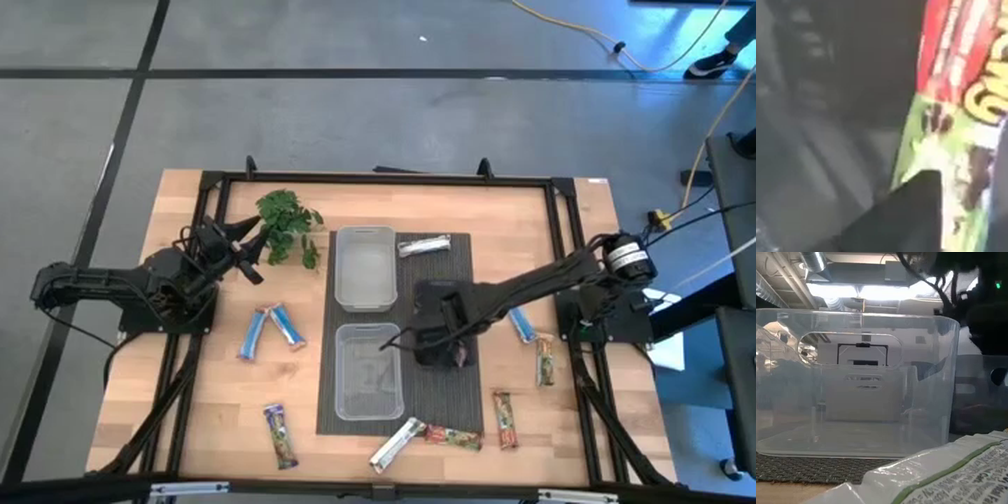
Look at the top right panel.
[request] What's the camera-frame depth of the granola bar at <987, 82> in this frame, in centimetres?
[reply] 12.3 cm, roughly.
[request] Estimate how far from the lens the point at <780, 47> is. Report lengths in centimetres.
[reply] Its depth is about 15.4 cm.
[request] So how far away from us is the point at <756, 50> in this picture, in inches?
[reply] Maybe 6.1 in.
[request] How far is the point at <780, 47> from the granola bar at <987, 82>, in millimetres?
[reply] Roughly 61 mm in a straight line.
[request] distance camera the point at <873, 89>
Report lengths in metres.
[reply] The camera is 0.155 m from the point at <873, 89>.
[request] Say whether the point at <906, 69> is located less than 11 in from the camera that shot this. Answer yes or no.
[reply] yes
